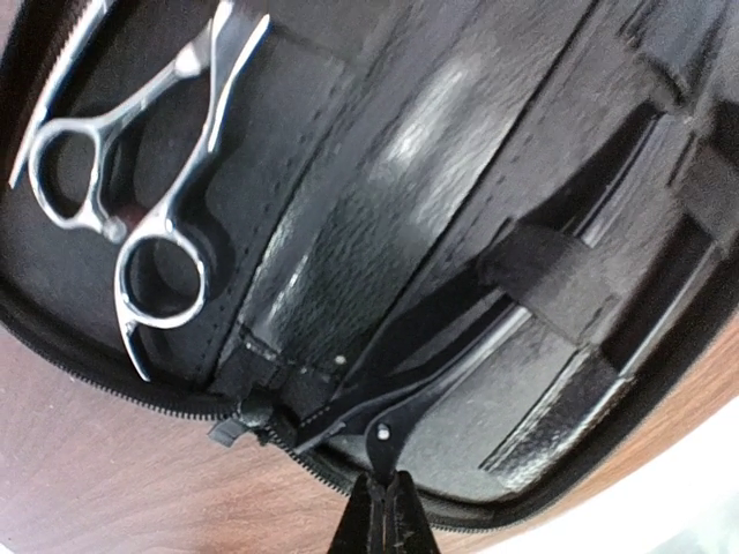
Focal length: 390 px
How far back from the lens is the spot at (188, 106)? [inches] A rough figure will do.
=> About 3 inches.
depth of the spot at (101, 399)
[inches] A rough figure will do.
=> Somewhere near 4 inches.
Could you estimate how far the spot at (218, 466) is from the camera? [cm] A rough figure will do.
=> It's 12 centimetres away.
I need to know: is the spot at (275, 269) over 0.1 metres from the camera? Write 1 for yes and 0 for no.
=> 0
